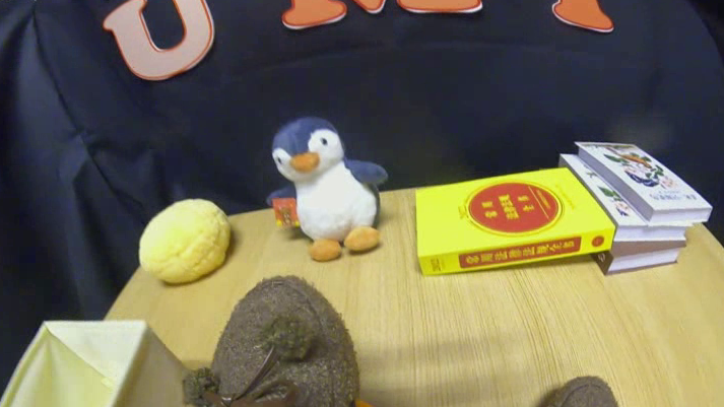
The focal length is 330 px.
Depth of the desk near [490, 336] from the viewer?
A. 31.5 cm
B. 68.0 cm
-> A
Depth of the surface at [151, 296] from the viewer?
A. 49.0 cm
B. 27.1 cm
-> A
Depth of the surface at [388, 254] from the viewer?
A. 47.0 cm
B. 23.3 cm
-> A
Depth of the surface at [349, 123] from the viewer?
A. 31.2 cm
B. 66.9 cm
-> B
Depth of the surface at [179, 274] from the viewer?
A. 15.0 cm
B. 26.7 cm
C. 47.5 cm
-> C
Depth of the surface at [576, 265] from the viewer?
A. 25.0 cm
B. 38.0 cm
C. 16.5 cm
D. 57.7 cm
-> B
